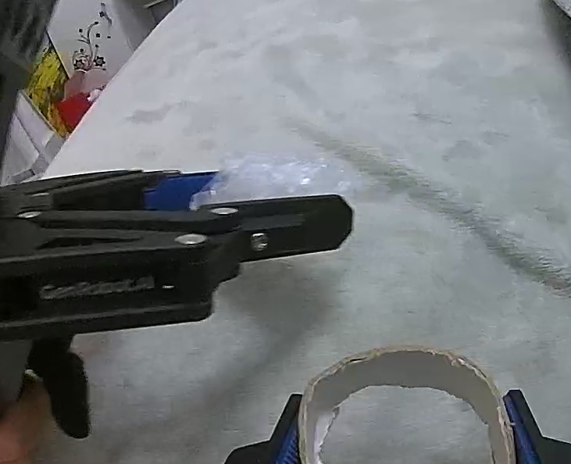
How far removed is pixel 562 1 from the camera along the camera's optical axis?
30.1 centimetres

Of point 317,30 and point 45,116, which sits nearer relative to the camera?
point 317,30

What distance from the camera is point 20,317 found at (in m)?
0.099

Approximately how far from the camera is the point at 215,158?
310 mm

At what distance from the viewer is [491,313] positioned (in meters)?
0.165

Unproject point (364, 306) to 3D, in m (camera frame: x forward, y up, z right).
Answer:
(0.187, -0.030, 0.031)

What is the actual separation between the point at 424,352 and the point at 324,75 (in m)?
0.287

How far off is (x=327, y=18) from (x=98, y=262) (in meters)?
0.431

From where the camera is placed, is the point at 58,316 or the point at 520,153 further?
the point at 520,153

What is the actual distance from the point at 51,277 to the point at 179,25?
2.044ft

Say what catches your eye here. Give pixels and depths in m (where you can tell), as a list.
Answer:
- bubble wrap (269, 176): 0.181 m
- cardboard tape-roll ring (406, 446)
- bedsheet (406, 79): 0.318 m

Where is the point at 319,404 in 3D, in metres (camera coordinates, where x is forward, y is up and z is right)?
(0.113, -0.042, 0.007)

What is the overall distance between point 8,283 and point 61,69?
1830mm

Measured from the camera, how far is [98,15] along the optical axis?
1508 mm

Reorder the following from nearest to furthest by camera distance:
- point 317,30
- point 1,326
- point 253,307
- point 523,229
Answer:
point 1,326 → point 523,229 → point 253,307 → point 317,30

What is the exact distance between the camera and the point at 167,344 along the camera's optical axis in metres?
0.207

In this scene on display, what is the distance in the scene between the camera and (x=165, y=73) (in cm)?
48.3
